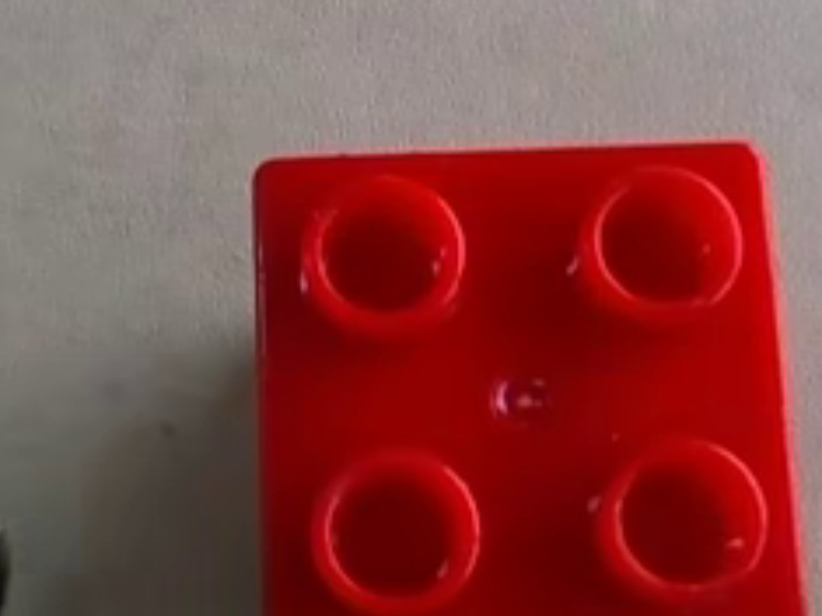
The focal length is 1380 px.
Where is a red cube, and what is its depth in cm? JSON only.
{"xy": [522, 344], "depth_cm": 9.0}
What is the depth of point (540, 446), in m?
0.089
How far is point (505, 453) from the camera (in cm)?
8.9
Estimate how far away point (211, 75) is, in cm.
12.2
